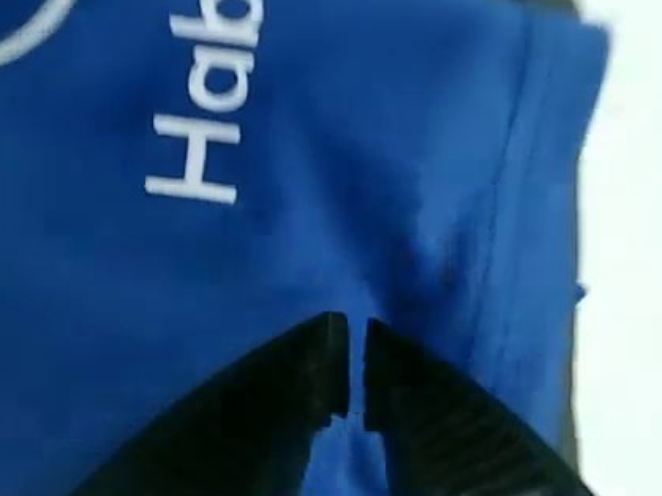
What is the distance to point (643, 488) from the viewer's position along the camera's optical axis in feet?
0.766

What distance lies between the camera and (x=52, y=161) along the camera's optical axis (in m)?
0.172

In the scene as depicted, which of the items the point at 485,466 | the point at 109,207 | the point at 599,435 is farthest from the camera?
the point at 599,435

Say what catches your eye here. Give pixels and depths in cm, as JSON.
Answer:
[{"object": "blue shirt", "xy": [184, 253], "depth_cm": 17.4}]

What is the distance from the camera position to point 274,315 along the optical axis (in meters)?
0.174

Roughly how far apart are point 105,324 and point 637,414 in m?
0.174

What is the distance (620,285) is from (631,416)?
4.4 centimetres

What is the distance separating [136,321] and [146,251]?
16 millimetres

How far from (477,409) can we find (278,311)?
0.076 metres

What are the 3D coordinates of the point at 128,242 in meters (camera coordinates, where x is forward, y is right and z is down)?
(0.172, -0.047, -0.001)

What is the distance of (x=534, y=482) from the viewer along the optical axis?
0.090 meters

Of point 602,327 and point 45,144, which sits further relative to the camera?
point 602,327

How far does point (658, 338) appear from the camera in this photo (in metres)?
0.239

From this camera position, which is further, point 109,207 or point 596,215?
point 596,215

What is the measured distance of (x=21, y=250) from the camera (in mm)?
168

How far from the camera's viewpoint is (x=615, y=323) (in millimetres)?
237

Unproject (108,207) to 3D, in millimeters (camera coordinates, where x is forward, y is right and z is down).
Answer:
(173, -52, -10)

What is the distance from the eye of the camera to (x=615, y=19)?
0.243 metres
